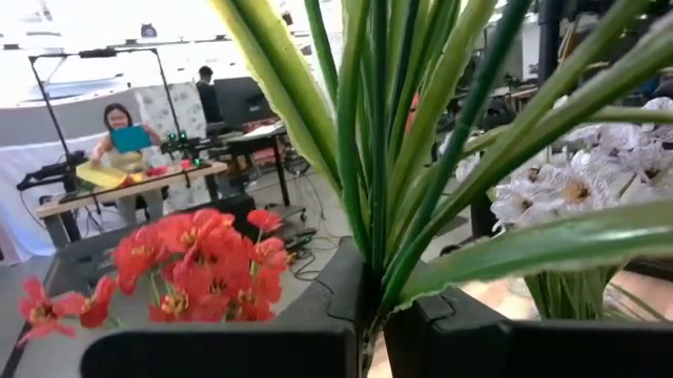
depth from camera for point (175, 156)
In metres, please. The camera is 2.946 metres from point (175, 156).
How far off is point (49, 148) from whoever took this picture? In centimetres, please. Roughly 315.5 centimetres.
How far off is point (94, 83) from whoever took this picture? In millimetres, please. Somewhere near 3191 millimetres.
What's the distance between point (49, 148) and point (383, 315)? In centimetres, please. Approximately 412.6 centimetres.
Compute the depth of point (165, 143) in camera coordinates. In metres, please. The depth is 2.959 metres.
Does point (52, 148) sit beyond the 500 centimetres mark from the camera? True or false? false
